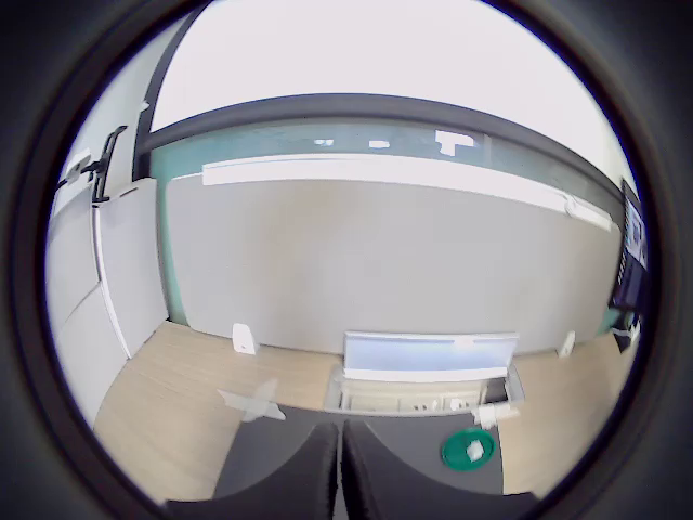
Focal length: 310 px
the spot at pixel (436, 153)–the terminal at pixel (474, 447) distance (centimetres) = 43
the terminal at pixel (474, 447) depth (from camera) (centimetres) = 31
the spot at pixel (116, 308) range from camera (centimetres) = 39
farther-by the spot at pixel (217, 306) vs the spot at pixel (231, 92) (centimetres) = 16
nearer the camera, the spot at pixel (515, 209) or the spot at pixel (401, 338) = spot at pixel (515, 209)
